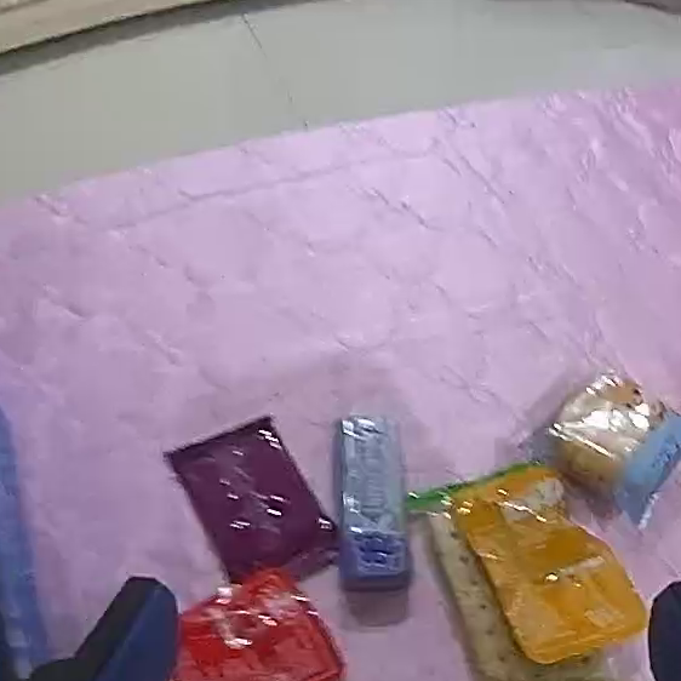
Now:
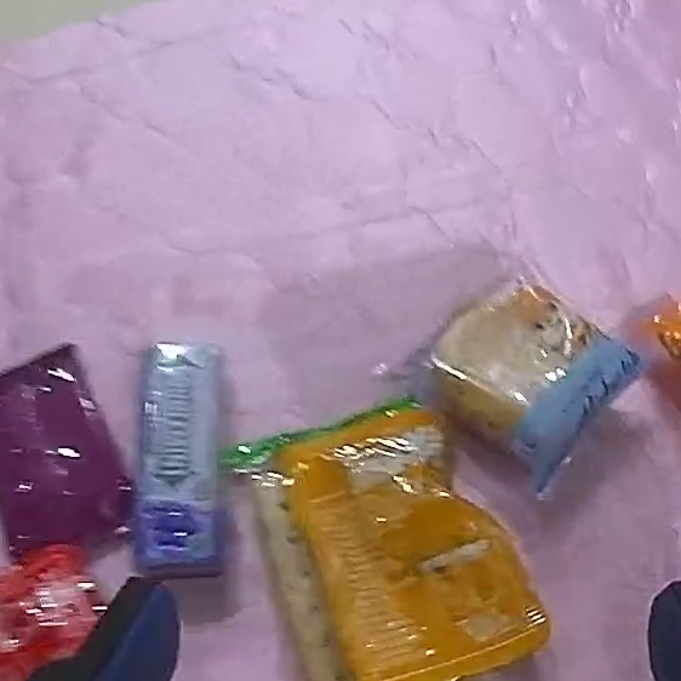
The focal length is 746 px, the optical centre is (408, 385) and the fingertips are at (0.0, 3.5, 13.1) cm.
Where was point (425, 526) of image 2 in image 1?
[559, 546]
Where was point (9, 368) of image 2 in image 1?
[219, 433]
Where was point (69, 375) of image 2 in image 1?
[273, 438]
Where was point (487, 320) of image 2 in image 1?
[590, 401]
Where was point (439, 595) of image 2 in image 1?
[572, 594]
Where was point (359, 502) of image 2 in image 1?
[511, 530]
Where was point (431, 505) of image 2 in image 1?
[563, 532]
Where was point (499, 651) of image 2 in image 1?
[615, 634]
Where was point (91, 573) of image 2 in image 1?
[301, 589]
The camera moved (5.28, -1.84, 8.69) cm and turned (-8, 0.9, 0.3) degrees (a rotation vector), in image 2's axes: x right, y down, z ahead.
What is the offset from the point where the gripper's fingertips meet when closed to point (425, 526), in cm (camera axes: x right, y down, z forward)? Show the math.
In image 1: (559, 546)
Lens distortion: small
With the camera's turn undone = (559, 546) rotated by (8, -0.9, -0.3) degrees = (545, 438)
Parallax in x = 545 - 425 = 120 px
Pixels from centre = 545 - 408 = 137 px
Depth = (focal length * move right - pixels from centre * move ahead) / parallax = (746 * 5.28 - 137 * 8.69) / 120 = (3938.88 - 1190.53) / 120 = 2748.35 / 120 = 22.9 cm
Right of the camera = (x - centre x) * depth / focal length = (425 - 408) * 22.9 / 746 = 0.5 cm
Down from the camera = (y - centre y) * depth / focal length = (526 - 385) * 22.9 / 746 = 4.3 cm
Offset = (right, down, depth) - fingertips = (0.5, 4.3, 22.9) - (0.0, 3.5, 13.1) = (0.5, 0.8, 9.8) cm
Between the fingers? no
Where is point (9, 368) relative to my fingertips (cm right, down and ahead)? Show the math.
In image 1: (219, 433)
Lens distortion: too large to triangulate
Depth: about 24.2 cm
Right of the camera: about -14.5 cm
Down from the camera: about -0.6 cm
Offset = (right, down, depth) - fingertips = (-14.5, -0.6, 24.2) - (0.0, 3.5, 13.1) = (-14.5, -4.1, 11.1) cm
Between the fingers? no
